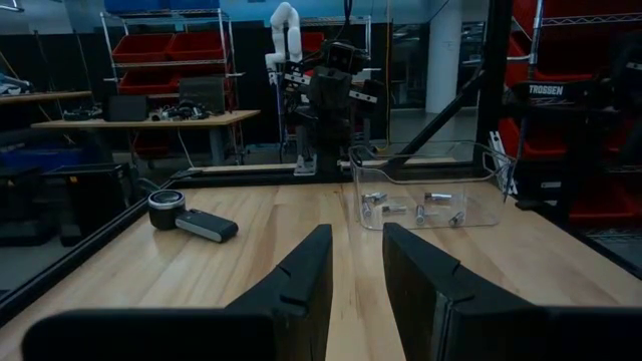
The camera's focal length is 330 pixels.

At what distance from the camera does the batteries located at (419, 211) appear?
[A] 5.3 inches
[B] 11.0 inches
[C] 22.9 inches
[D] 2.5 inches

C

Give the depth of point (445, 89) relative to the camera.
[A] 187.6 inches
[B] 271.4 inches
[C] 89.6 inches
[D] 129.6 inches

A

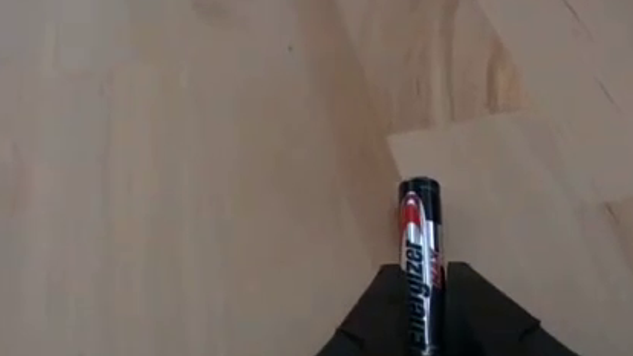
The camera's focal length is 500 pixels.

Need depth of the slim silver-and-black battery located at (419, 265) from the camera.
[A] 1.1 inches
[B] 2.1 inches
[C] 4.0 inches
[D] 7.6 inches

C

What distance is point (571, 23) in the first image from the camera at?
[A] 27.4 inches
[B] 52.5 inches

B

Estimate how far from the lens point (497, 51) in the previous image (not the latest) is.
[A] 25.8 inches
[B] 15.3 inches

A

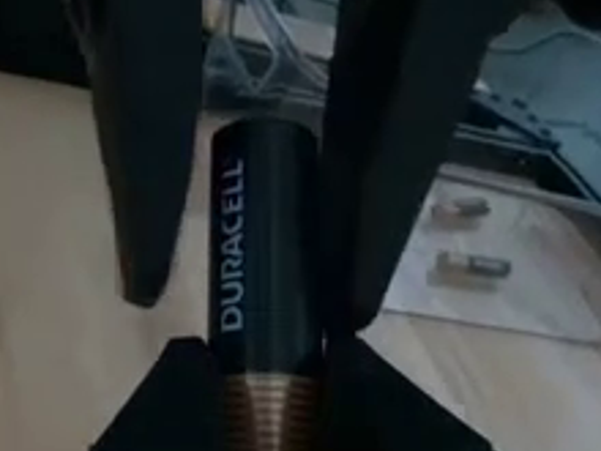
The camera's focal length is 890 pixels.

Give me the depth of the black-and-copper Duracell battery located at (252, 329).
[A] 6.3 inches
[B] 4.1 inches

B

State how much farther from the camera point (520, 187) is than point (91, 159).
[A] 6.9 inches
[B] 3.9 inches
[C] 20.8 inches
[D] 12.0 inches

A

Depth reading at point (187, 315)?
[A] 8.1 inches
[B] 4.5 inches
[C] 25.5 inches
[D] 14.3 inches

D

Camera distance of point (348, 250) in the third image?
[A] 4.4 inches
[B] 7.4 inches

A

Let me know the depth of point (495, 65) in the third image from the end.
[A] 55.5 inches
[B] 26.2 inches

B

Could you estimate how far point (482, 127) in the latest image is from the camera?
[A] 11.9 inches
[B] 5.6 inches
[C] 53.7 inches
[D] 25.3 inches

D

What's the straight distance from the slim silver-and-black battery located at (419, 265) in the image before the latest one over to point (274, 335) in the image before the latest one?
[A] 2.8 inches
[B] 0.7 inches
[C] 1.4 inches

C

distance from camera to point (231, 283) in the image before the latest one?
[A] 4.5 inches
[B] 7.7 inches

A

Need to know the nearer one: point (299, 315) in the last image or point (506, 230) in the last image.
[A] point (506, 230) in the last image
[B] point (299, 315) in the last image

B

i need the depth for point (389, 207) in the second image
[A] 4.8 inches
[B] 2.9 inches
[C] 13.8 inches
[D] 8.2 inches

A

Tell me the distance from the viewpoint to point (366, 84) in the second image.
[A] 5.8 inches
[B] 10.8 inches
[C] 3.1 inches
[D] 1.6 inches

A

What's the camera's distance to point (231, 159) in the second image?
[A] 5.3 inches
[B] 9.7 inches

A

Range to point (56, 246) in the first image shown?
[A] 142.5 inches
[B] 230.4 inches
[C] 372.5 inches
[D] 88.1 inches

D

